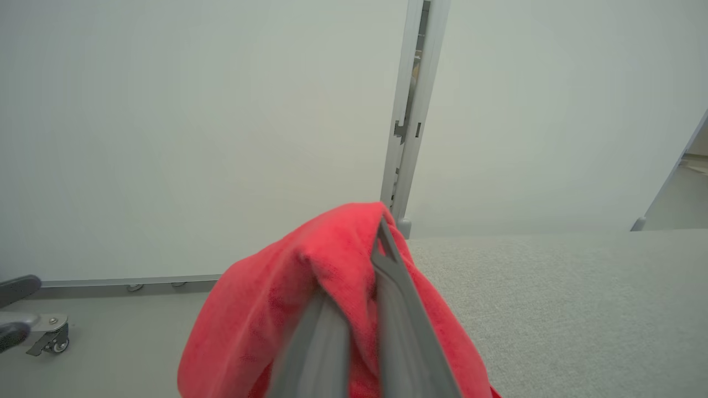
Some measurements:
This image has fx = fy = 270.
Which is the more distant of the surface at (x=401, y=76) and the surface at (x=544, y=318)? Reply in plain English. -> Farther: the surface at (x=401, y=76)
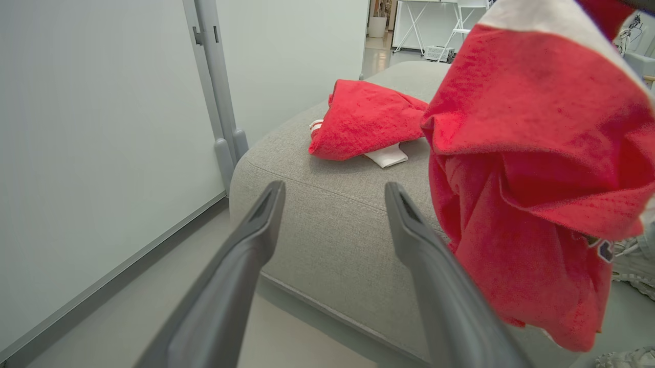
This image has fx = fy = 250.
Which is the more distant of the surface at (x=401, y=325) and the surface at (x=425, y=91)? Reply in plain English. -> Farther: the surface at (x=425, y=91)
